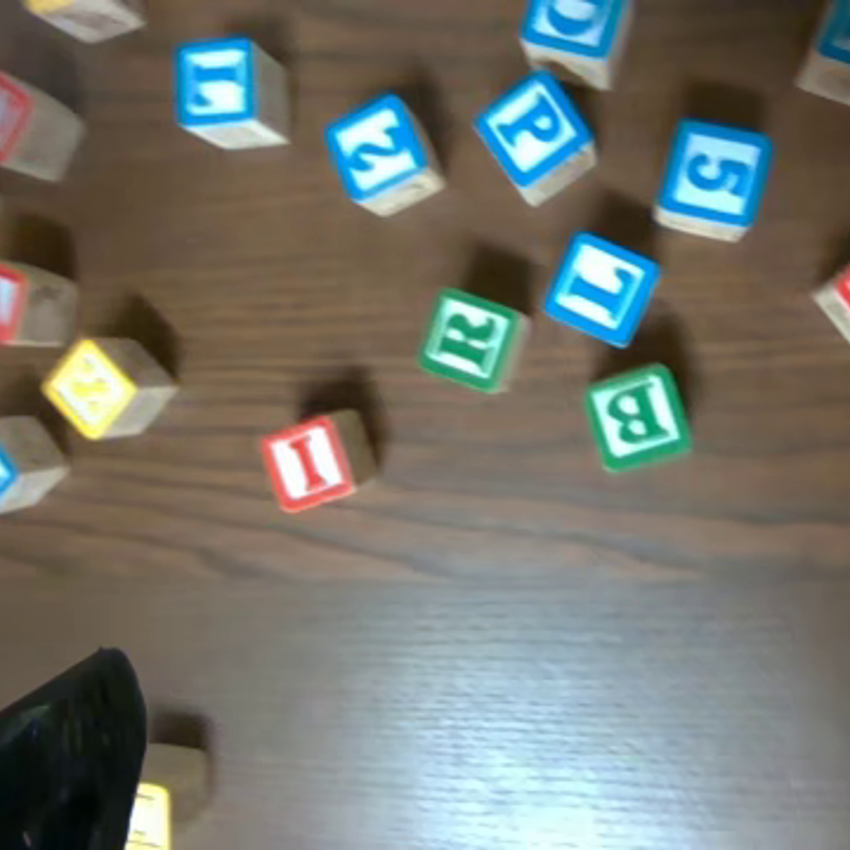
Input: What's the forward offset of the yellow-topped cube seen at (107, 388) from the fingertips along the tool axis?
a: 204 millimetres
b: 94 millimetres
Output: a
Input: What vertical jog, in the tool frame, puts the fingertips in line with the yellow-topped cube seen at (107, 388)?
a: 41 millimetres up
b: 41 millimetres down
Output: b
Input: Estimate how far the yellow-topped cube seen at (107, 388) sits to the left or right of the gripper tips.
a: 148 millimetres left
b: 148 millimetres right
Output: a
